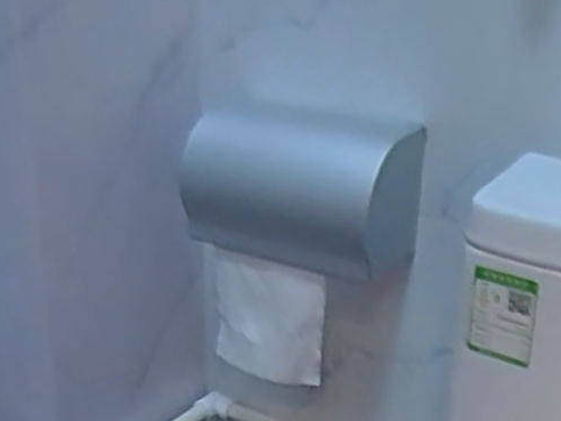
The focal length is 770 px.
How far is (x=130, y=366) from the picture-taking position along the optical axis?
40.06 inches

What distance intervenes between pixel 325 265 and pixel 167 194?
0.839ft

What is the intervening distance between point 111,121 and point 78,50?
8.4 centimetres

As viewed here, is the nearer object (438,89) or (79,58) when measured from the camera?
(438,89)

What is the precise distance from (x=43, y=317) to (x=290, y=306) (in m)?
0.45

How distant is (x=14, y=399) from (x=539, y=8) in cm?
83.0

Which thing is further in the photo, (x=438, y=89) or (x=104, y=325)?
(x=104, y=325)

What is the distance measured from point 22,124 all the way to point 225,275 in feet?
1.11

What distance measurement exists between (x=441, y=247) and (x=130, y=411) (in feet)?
1.63

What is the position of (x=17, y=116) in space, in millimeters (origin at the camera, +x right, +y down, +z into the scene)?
(-309, -110, 909)

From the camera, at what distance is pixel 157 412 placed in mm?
1002

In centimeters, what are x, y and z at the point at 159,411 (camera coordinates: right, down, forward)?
(-15.9, 26.3, 100.2)

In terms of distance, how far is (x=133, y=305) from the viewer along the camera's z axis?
38.90 inches

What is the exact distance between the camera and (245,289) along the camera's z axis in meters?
0.77

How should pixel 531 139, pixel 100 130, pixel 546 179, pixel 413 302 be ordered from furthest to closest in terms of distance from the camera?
pixel 100 130 → pixel 413 302 → pixel 531 139 → pixel 546 179

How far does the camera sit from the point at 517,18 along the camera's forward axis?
0.69 meters

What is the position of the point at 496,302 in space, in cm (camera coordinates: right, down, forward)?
(14.8, 6.3, 52.9)

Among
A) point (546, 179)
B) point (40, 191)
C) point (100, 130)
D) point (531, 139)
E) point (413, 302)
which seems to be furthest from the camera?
point (40, 191)

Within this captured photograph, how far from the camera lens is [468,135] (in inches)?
28.95

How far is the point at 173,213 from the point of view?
2.961ft

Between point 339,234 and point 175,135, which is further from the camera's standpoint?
point 175,135

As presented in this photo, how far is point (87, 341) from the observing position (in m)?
1.03

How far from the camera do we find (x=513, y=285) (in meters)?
0.52
